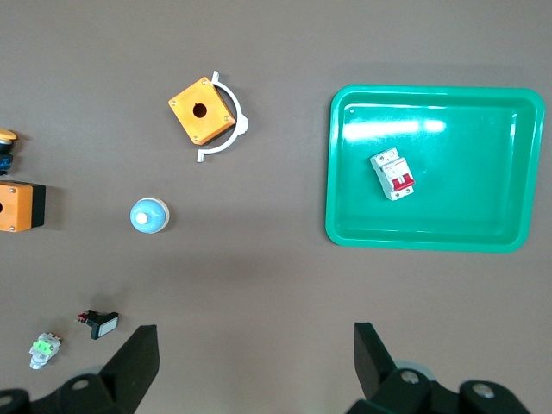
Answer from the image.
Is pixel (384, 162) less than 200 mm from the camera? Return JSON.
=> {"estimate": false}
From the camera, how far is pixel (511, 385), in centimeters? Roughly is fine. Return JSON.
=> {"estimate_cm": 61}
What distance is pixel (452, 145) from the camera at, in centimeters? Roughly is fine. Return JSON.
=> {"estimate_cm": 55}
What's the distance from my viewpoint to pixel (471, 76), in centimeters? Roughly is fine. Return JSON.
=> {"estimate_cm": 54}
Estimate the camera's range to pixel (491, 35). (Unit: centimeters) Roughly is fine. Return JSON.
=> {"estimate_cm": 53}
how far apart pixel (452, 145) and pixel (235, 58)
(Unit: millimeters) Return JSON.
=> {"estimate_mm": 389}
